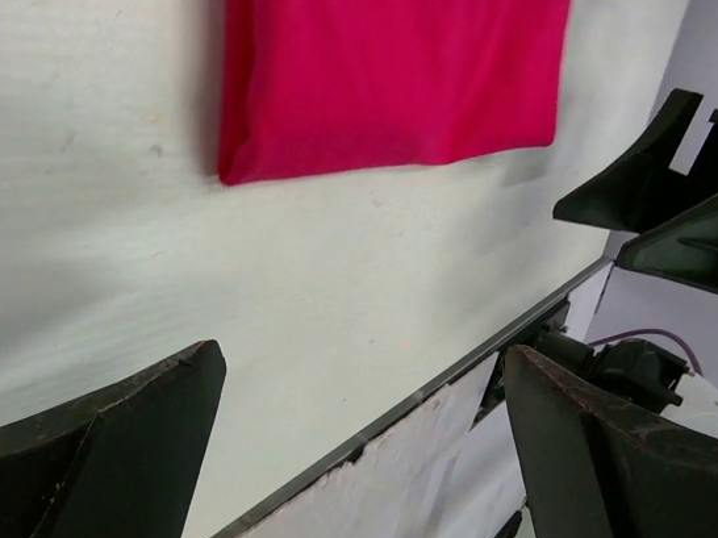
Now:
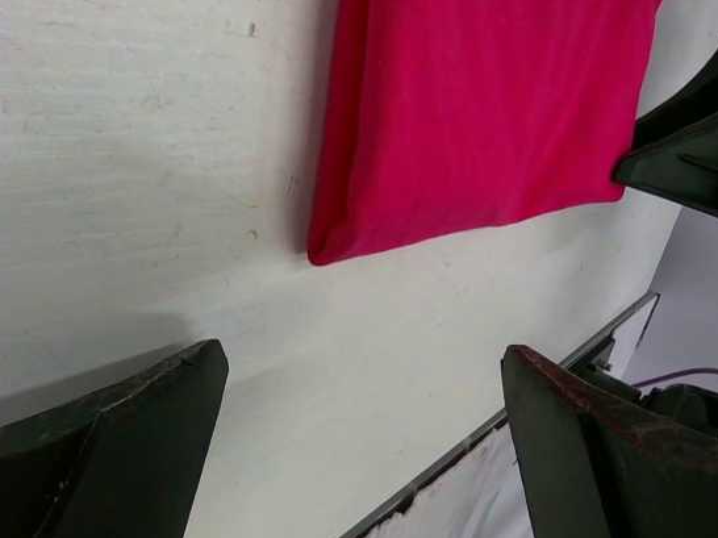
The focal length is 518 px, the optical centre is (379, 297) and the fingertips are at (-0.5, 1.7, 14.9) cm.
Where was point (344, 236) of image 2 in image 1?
[249, 155]
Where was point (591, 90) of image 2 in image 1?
[511, 28]
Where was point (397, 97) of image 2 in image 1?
[289, 9]
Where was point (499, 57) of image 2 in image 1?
out of view
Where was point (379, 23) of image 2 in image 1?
out of view
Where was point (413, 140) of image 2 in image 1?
[312, 57]
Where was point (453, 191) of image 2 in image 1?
[362, 115]
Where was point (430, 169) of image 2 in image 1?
[334, 89]
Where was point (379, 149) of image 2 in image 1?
[273, 61]
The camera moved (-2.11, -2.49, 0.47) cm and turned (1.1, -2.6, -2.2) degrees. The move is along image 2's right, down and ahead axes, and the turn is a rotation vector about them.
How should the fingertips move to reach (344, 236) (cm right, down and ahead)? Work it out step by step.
In image 1: (249, 155)
Lens distortion: small
With the camera's turn undone = (249, 155) rotated by (-1.1, 2.6, 2.2) degrees = (280, 163)
Shift in y = 163 - 236 = -73 px
Pixels from centre = 163 - 297 = -134 px
Depth = (focal length * move down - pixels from centre * move ahead) / shift = (518 * (-2.49) - (-134) * 0.47) / (-73) = (-1289.82 - (-62.98)) / (-73) = -1226.84 / (-73) = 16.8 cm
Right of the camera = (x - centre x) * depth / focal length = (344 - 379) * 16.8 / 518 = -1.1 cm
Down from the camera = (y - centre y) * depth / focal length = (236 - 297) * 16.8 / 518 = -2.0 cm
From the fingertips = (right, down, depth) - fingertips = (-1.1, -2.0, 16.8) - (-0.5, 1.7, 14.9) = (-0.6, -3.7, 1.9) cm
Would closing now pinch that exact spot? no
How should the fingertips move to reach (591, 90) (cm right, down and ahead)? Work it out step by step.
In image 1: (511, 28)
Lens distortion: small
With the camera's turn undone = (511, 28) rotated by (-1.1, 2.6, 2.2) degrees = (545, 43)
Shift in y = 43 - 90 = -47 px
Pixels from centre = 43 - 297 = -254 px
Depth = (focal length * move down - pixels from centre * move ahead) / shift = (518 * (-2.49) - (-254) * 0.47) / (-47) = (-1289.82 - (-119.38)) / (-47) = -1170.44 / (-47) = 24.9 cm
Right of the camera ~ 10.3 cm
Down from the camera ~ -10.1 cm
From the fingertips = (right, down, depth) - fingertips = (10.3, -10.1, 24.9) - (-0.5, 1.7, 14.9) = (10.8, -11.8, 10.0) cm
Would closing now pinch that exact spot? no
